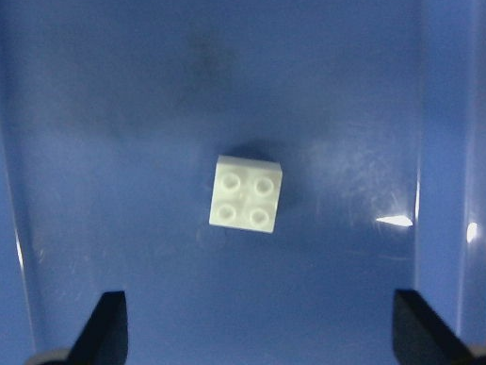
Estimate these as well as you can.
| the block @ (247, 186) breadth | 4cm. |
| the block @ (247, 186) depth estimate | 25cm. |
| range the blue tray @ (108, 51) to the block @ (247, 186) | 12cm. |
